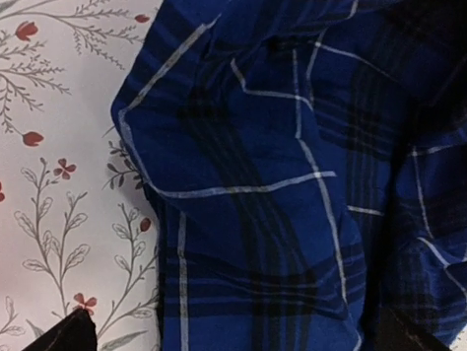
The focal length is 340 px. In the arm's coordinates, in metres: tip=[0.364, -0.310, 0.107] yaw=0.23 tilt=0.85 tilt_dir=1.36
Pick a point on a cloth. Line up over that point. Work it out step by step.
Cloth: pixel (333, 102)
Where the gripper would land: (172, 302)
Gap right in the image ≈ 0.119 m
Gap up in the image ≈ 0.139 m
Image right, in the arm's axes = (cos(yaw), sin(yaw)) = (cos(0.23), sin(0.23)) = (0.974, 0.228)
Image up, in the arm's axes = (-sin(yaw), cos(yaw)) = (-0.228, 0.974)
Move = gap right × image right + gap up × image up = 0.119 × (0.974, 0.228) + 0.139 × (-0.228, 0.974) = (0.084, 0.163) m
Goal = tip + move = (0.364, -0.310) + (0.084, 0.163) = (0.448, -0.147) m
Length of the move = √(0.084² + 0.163²) = 0.183 m
Already lined up (within 0.02 m)? 0.183 ≥ 0.02, so no
